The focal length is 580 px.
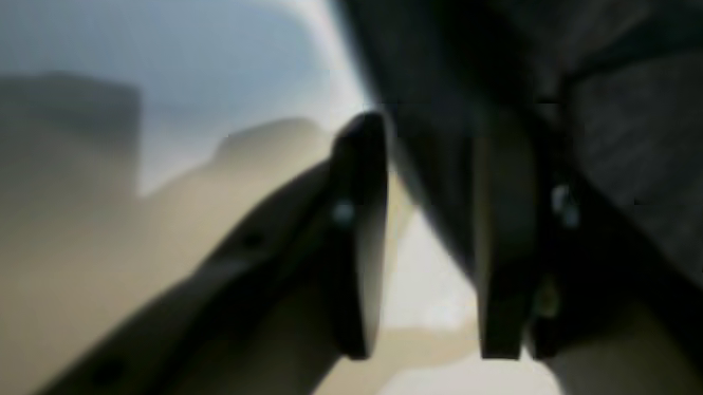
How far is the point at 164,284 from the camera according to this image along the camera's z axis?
16.5 centimetres

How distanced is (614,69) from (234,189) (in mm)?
105

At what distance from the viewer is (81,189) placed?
15.8 cm

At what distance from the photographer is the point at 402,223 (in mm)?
157

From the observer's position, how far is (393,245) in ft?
0.530

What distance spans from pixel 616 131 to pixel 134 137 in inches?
4.93

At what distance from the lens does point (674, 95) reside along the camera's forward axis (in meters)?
0.146

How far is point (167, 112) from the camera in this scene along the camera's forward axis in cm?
15.2

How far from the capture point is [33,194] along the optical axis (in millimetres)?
158

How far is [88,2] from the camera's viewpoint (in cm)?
14.5

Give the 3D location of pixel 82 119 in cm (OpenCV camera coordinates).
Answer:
(-6.5, -1.9, 15.2)

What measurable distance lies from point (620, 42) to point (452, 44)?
4.4 cm

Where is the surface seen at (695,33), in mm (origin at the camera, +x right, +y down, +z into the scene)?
(92, -44, 141)

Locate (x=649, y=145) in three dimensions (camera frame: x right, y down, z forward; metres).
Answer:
(0.084, -0.015, 0.151)

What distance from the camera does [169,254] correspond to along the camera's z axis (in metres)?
0.163

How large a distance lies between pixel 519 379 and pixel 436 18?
114 millimetres

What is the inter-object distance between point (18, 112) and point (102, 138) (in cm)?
1.9

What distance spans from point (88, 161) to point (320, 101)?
0.195 feet
